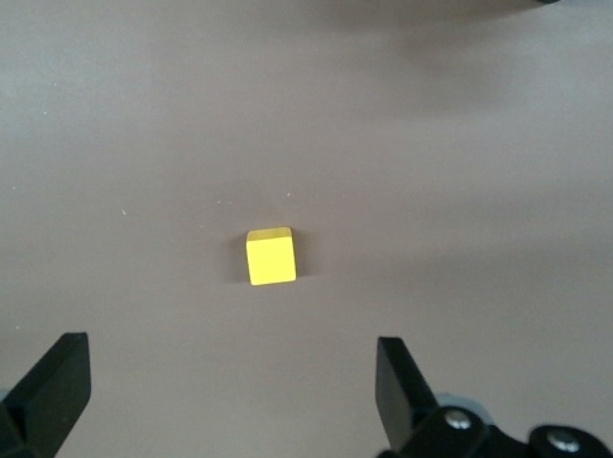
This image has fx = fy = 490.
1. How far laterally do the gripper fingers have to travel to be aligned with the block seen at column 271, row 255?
Right 1.5 cm
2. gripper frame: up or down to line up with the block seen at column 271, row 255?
Down
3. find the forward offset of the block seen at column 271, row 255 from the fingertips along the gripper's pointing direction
Around 35.1 cm
